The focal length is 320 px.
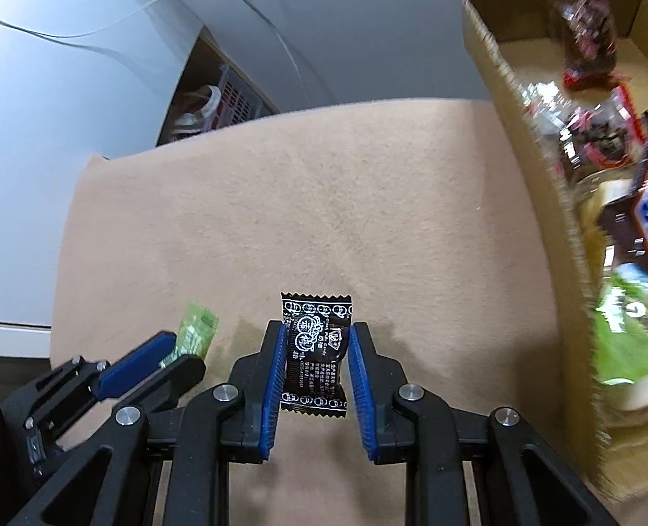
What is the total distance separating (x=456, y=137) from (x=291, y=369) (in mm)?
148

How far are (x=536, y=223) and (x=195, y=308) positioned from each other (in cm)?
18.7

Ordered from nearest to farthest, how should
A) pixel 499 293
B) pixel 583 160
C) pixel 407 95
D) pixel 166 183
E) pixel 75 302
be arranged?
pixel 583 160
pixel 499 293
pixel 166 183
pixel 75 302
pixel 407 95

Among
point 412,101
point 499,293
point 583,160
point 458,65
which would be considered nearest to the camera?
point 583,160

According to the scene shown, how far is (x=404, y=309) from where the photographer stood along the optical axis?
0.160 metres

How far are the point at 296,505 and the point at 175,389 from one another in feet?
0.367

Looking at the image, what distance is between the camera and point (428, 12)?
41.8cm

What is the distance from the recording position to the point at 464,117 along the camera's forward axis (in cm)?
16.2

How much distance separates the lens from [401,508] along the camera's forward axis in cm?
14.1

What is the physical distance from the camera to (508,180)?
14.8 centimetres

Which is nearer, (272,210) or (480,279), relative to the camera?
(480,279)

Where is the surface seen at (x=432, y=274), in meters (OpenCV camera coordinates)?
(0.055, 0.006, 0.157)

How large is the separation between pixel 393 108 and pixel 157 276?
0.211 meters

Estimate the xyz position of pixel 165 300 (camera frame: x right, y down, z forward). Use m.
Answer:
(-0.121, 0.029, 0.224)

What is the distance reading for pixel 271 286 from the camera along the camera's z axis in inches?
7.52

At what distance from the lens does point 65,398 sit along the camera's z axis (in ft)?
0.404

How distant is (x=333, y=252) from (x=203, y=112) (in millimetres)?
581

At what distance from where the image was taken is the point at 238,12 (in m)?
0.466

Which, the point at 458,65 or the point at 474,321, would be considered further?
the point at 458,65

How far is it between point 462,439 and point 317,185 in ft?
0.519

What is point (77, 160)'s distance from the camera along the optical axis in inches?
13.19

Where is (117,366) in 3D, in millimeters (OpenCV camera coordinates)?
(-113, 59, 144)
